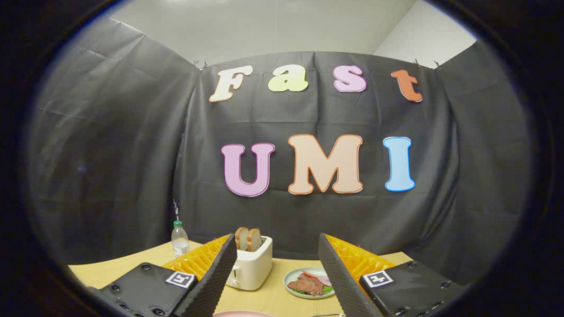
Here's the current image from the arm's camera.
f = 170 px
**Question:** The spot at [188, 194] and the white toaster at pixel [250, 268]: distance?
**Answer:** 26.5 inches

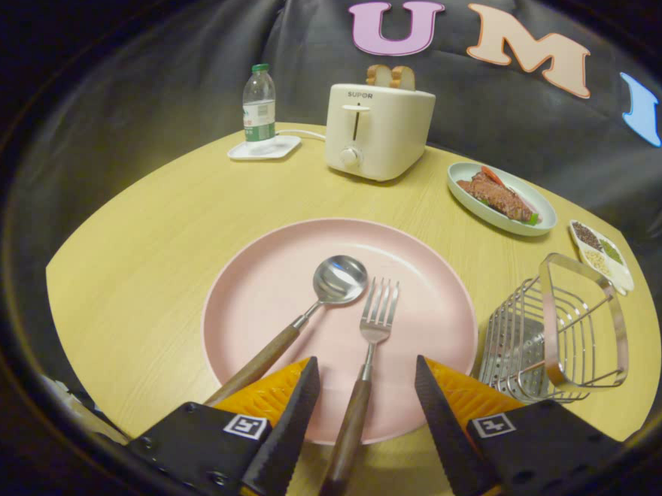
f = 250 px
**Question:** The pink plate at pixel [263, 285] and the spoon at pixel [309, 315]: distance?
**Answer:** 2.4 inches

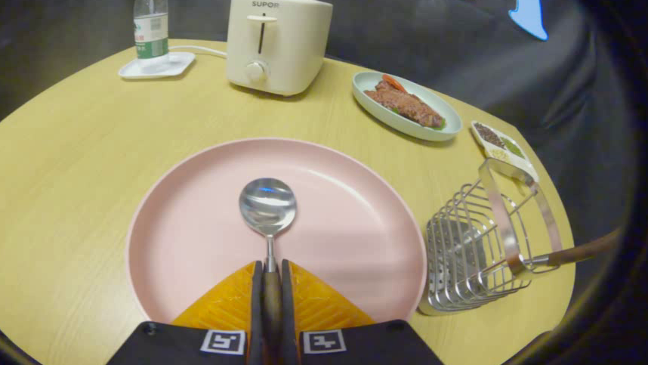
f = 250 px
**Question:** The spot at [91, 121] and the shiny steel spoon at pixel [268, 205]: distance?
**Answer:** 11.5 inches

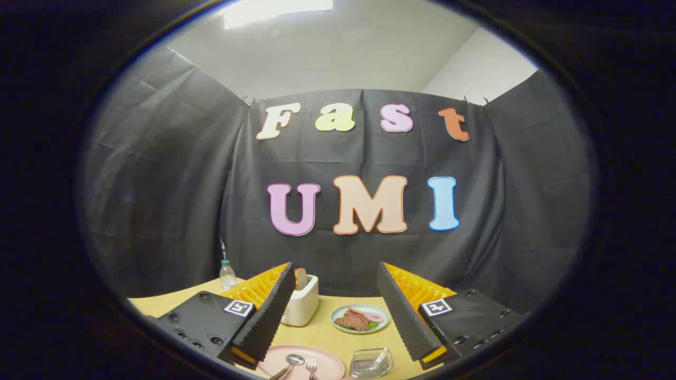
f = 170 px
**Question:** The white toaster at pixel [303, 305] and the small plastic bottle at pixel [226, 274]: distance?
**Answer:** 11.4 inches

